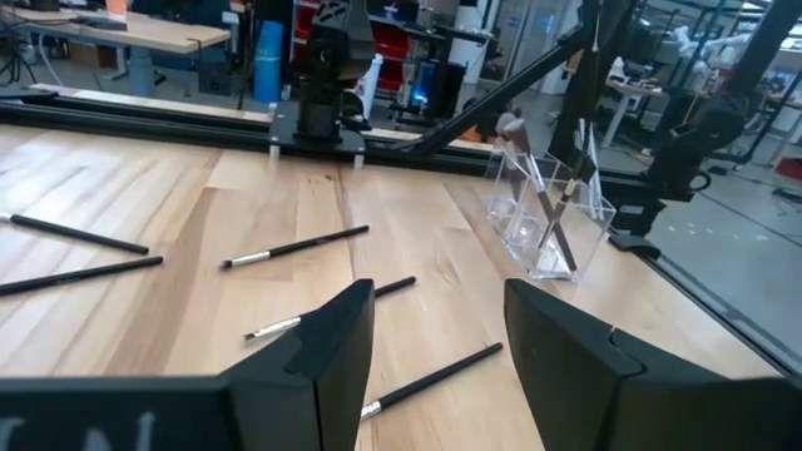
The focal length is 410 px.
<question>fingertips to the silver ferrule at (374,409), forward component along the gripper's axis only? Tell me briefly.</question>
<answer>The silver ferrule at (374,409): 7.4 cm.</answer>
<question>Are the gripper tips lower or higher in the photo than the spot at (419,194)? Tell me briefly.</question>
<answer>The gripper tips are lower in the photo.</answer>
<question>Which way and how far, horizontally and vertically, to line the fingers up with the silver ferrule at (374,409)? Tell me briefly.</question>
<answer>Approximately 2.7 cm to the left and 10.9 cm down.</answer>
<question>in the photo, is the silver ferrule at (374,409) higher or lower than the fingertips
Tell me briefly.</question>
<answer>In the photo, the silver ferrule at (374,409) appears lower than the fingertips.</answer>
